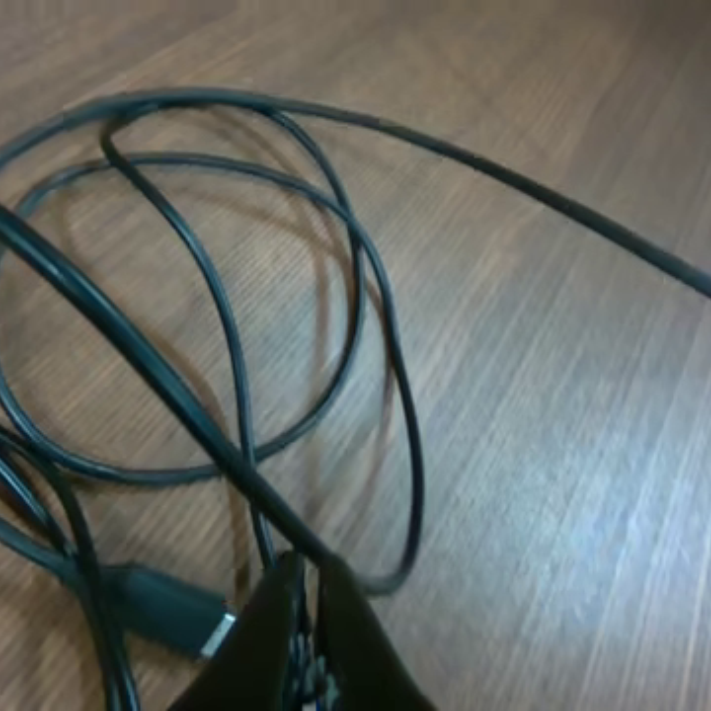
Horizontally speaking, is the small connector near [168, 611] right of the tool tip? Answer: no
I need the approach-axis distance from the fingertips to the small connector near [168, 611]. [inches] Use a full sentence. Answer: The fingertips would draw even with the small connector near [168, 611] after a forward move of 1.3 in.
